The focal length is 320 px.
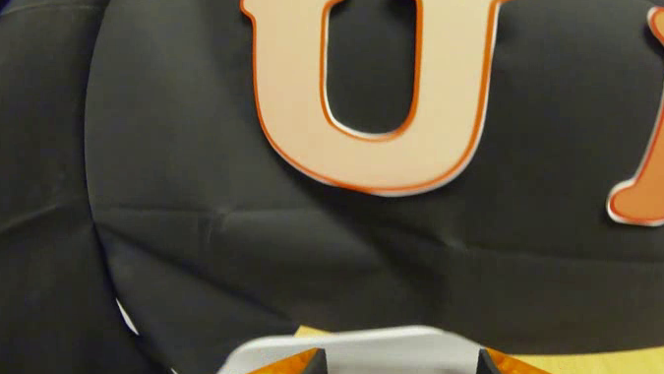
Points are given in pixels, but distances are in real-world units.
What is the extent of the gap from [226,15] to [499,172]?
450 mm

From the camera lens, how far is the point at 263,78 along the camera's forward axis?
400 mm

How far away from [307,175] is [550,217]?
0.33 m

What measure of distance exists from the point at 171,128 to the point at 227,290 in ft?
1.11

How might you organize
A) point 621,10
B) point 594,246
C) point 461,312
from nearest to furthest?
point 621,10 < point 594,246 < point 461,312

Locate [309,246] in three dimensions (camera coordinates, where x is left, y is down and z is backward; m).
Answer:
(0.037, 0.102, -0.473)

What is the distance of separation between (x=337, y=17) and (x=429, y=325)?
1.770 ft

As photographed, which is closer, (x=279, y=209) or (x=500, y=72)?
(x=500, y=72)

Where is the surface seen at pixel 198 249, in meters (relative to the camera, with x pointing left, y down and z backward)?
(0.241, 0.117, -0.512)

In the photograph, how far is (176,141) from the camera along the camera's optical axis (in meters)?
0.45

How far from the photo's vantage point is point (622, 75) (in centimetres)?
21.9

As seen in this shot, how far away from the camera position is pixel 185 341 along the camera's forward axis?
1.861 ft

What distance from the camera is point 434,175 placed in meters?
0.35

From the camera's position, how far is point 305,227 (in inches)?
18.28

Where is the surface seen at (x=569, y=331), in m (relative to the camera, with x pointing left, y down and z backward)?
(-0.401, 0.287, -0.378)

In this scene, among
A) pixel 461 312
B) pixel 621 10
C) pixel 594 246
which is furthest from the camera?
pixel 461 312

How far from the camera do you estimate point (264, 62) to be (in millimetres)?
391

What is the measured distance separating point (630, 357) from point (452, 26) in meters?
0.84

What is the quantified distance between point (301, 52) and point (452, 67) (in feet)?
0.61

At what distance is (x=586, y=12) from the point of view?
211mm

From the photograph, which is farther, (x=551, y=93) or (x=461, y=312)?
(x=461, y=312)

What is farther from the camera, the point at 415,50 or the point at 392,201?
the point at 392,201

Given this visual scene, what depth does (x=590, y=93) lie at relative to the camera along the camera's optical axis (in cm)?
24.5
